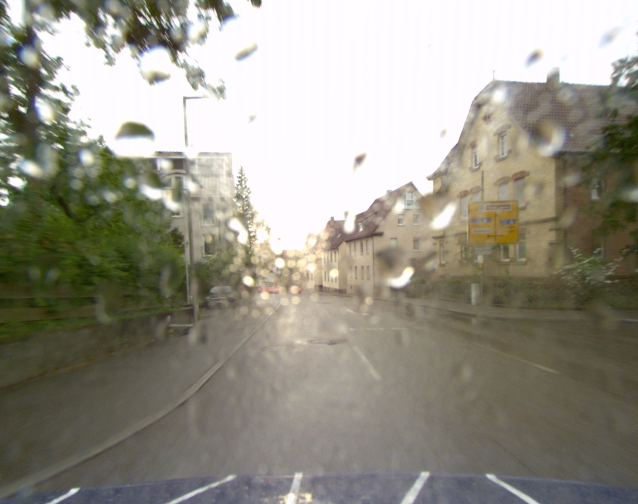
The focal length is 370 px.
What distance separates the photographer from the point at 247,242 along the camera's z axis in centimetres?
3393

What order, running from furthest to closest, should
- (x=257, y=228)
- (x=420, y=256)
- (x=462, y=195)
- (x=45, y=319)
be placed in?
1. (x=420, y=256)
2. (x=257, y=228)
3. (x=462, y=195)
4. (x=45, y=319)

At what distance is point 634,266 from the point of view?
794 inches

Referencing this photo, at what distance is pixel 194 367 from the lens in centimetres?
719

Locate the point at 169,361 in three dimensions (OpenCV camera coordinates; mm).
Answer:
(-3205, 2342, 7632)

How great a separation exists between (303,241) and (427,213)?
1466 inches

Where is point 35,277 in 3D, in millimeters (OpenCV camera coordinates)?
(-4821, 435, 6075)

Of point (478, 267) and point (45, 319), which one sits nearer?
point (45, 319)

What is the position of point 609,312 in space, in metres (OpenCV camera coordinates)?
(9.84, 2.12, 13.12)

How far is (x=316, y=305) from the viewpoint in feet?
82.2

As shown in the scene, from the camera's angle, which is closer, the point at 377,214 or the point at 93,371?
the point at 93,371

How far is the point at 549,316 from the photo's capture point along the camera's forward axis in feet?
44.4

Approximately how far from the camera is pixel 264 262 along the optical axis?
121ft

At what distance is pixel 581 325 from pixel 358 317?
776cm

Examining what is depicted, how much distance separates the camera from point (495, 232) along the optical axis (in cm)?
1852

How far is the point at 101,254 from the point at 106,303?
1.26 meters

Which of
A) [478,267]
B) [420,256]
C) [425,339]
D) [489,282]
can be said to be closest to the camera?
[425,339]

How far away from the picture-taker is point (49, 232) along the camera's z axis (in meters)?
6.48

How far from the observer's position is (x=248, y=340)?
412 inches

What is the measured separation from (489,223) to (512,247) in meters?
4.72

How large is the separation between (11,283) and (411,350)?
7761 millimetres

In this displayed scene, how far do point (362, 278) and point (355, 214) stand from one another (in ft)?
58.1

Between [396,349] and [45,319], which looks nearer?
[45,319]
